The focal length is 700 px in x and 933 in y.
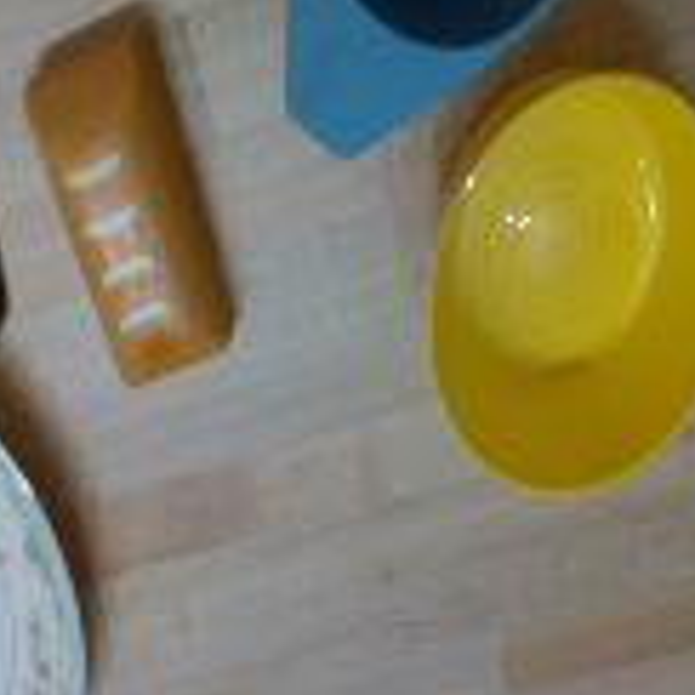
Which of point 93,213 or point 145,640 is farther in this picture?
point 145,640

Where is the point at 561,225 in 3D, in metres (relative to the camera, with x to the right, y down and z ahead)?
(0.084, -0.036, 0.279)

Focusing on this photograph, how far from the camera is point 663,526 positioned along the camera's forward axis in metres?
0.33

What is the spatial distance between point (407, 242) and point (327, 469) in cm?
8.7

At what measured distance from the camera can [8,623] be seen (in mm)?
334

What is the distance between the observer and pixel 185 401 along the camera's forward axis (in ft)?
1.00

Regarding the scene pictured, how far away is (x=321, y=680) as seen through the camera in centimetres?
35.6

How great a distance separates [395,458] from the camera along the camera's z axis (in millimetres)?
314

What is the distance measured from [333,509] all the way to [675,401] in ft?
0.48

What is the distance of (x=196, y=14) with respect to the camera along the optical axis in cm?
25.3

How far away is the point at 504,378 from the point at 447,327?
0.03 m

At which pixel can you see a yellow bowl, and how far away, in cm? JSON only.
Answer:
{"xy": [578, 276], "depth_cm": 28.4}

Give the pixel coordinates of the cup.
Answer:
[384, 59]

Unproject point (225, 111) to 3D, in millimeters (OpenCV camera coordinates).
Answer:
(-46, -66, 264)

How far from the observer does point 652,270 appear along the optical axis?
28.0cm

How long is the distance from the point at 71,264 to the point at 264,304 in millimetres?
77

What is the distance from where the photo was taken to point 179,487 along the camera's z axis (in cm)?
31.8
